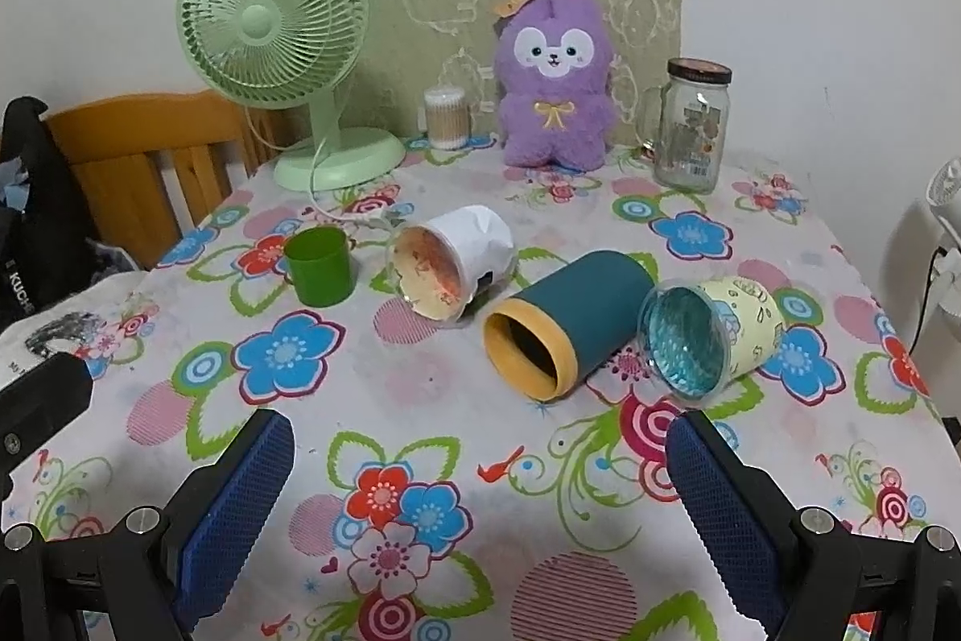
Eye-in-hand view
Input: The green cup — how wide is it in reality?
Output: Probably around 5 cm.
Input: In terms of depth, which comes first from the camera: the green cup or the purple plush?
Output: The closer one is the green cup.
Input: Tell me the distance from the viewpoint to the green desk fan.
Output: Looks like 42 cm.
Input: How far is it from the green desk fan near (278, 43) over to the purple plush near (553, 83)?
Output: ~30 cm
